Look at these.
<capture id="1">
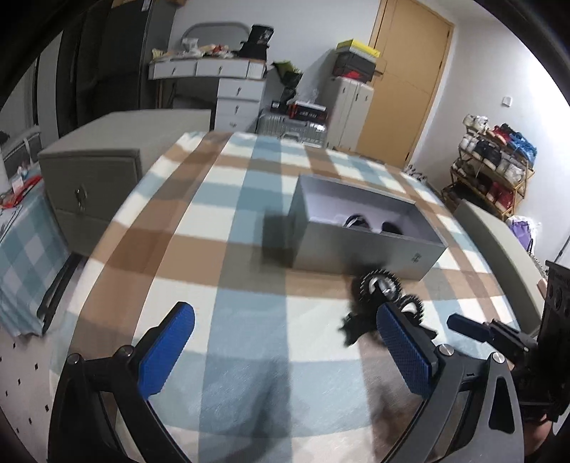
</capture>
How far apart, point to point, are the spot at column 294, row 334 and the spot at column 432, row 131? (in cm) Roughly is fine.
~262 cm.
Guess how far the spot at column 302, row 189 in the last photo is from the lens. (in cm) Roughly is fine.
~22 cm.
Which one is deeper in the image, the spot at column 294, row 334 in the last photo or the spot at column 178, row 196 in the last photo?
The spot at column 178, row 196 in the last photo.
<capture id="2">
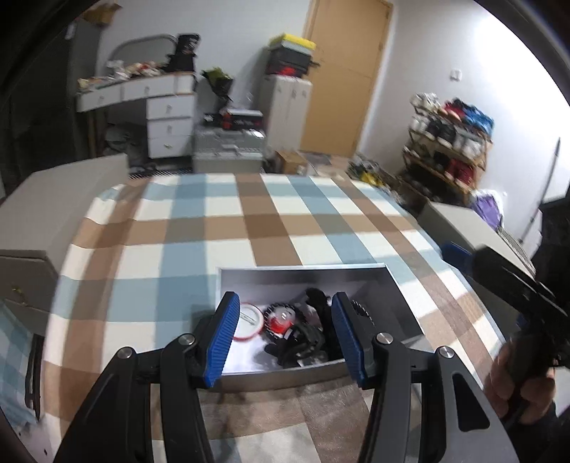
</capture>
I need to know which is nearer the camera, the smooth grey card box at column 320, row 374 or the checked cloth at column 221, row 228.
The smooth grey card box.
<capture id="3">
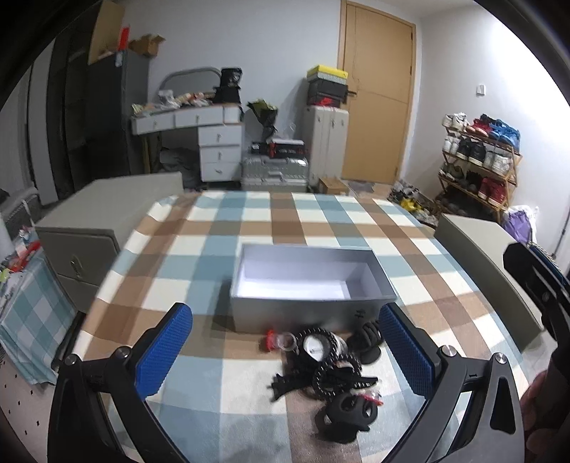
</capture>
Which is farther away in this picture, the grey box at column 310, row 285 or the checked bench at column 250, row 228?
The checked bench.
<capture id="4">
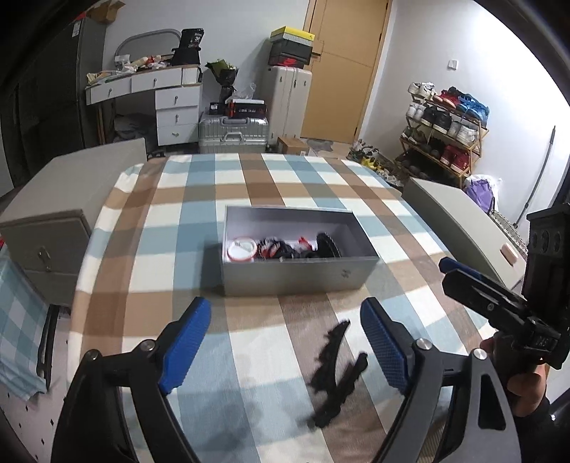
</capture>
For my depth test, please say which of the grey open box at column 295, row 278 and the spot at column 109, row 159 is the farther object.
The spot at column 109, row 159.
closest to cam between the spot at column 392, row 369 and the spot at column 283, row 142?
The spot at column 392, row 369.
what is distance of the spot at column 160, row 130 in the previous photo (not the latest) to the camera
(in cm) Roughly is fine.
~136 cm.
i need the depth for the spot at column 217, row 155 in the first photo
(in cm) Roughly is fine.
~40 cm.
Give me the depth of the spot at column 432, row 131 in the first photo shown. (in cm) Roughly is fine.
~178 cm.
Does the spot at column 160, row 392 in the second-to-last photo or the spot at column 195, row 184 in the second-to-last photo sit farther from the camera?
The spot at column 195, row 184 in the second-to-last photo.
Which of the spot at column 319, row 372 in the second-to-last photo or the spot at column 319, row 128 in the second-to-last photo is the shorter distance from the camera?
The spot at column 319, row 372 in the second-to-last photo.
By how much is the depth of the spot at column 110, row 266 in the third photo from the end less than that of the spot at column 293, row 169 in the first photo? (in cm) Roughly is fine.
18 cm.
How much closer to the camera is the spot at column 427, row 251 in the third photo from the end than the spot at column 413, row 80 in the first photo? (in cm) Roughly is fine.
110 cm.
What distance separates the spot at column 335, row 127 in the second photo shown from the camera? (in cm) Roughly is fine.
~203 cm.
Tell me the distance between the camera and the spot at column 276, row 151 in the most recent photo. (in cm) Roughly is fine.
~157 cm.
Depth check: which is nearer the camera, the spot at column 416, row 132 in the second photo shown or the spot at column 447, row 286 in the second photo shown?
The spot at column 447, row 286 in the second photo shown.
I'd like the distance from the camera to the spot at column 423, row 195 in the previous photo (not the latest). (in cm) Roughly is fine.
~188 cm.
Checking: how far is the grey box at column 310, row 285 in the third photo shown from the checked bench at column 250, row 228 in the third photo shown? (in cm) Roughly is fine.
~19 cm.
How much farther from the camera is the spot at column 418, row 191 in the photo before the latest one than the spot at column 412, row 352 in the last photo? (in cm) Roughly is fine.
169 cm.
